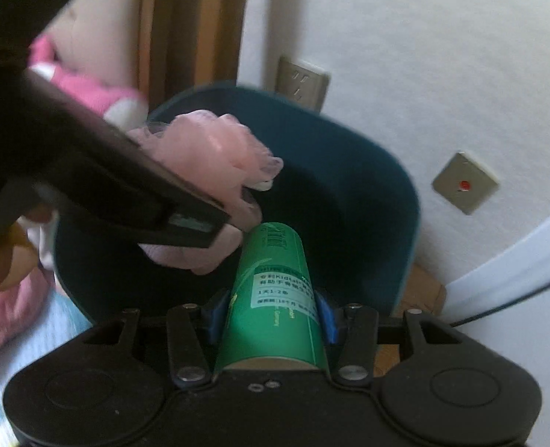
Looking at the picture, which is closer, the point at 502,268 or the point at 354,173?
the point at 354,173

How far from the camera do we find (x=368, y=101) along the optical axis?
34.3 centimetres

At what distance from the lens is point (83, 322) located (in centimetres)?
34.6

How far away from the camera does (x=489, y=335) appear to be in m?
0.33

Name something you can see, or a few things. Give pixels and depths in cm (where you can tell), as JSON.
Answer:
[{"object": "green cylindrical can", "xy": [272, 285], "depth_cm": 11.1}, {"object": "teal bin", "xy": [401, 215], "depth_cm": 20.7}, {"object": "puff", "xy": [213, 152]}]

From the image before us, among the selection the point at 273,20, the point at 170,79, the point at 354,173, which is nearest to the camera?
the point at 354,173

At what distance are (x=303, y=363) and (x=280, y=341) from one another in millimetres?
11

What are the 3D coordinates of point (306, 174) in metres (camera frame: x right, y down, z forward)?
(0.033, -0.052, 0.286)

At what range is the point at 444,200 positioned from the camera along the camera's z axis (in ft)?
1.22

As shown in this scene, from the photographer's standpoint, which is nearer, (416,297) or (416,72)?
(416,72)

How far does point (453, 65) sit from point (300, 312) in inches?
12.88

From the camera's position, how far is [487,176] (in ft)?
0.98

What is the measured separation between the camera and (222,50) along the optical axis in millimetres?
295

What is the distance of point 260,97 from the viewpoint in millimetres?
243

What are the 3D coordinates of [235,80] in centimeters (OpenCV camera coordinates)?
(-5.4, -19.6, 34.0)

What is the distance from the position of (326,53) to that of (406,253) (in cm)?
29.6

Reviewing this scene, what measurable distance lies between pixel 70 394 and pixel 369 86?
40.2 centimetres

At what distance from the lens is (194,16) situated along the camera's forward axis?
0.33 meters
